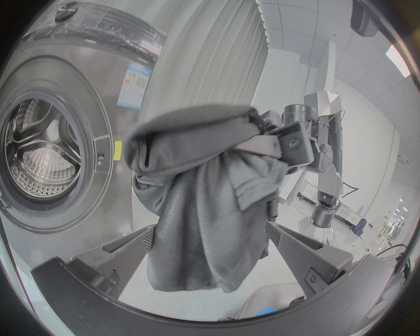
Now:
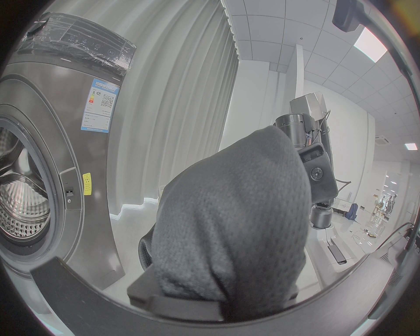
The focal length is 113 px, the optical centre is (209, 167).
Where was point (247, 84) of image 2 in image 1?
[275, 74]
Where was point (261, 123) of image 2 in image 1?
hidden
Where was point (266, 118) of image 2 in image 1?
hidden
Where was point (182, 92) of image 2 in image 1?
[208, 76]
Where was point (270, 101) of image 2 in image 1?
[298, 94]
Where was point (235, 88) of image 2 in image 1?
[262, 76]
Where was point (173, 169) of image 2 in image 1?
hidden
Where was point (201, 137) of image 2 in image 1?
hidden
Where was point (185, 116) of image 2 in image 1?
[209, 100]
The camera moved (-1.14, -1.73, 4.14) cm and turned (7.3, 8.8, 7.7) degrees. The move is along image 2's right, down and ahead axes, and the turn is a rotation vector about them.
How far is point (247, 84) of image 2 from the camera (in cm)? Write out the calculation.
In image 1: (275, 74)
Lens distortion: too large to triangulate
Estimated depth: about 211.2 cm
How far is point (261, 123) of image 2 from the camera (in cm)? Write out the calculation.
In image 1: hidden, so can't triangulate
Estimated depth: about 220.7 cm
